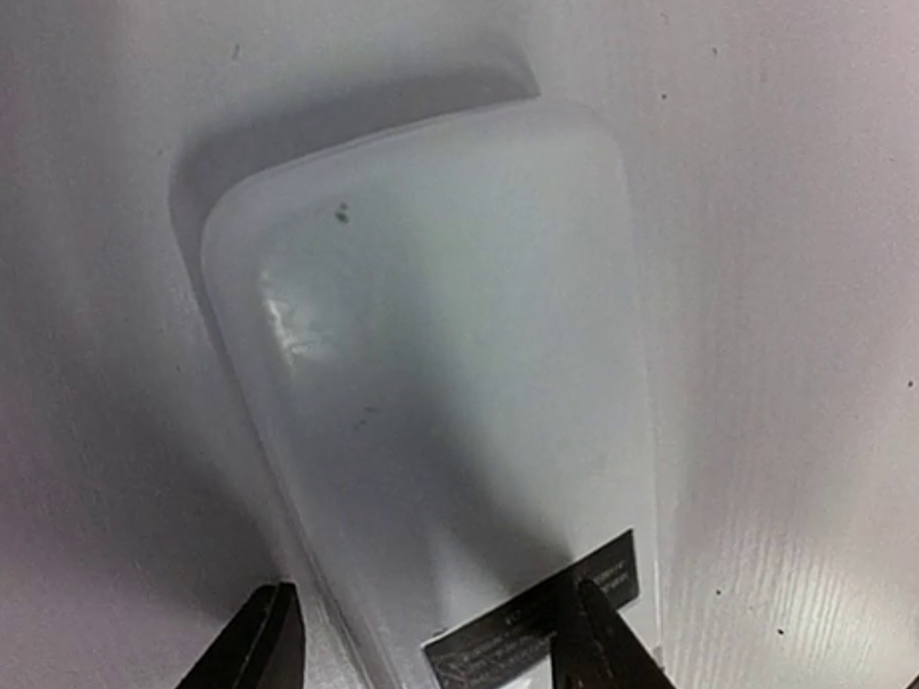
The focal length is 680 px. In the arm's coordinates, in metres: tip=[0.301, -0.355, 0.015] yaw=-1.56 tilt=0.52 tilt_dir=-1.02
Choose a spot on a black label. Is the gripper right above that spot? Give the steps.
Black label: pixel (489, 650)
Going straight down, the gripper lands at: (422, 619)
Offset right in the picture ≈ 0.008 m
Offset up in the picture ≈ -0.004 m
Picture right, in the arm's axes = (cos(yaw), sin(yaw)) = (cos(-1.56), sin(-1.56)) = (0.011, -1.000)
Picture up, in the arm's axes = (-sin(yaw), cos(yaw)) = (1.000, 0.011)
Move = offset right · picture right + offset up · picture up = 0.008 · (0.011, -1.000) + (-0.004) · (1.000, 0.011) = (-0.004, -0.008) m
New position = tip + move = (0.301, -0.355) + (-0.004, -0.008) = (0.297, -0.363) m
Length of the move = √((-0.004)² + (-0.008)²) = 0.009 m
Lined up (within 0.02 m)? 0.009 < 0.02, so yes
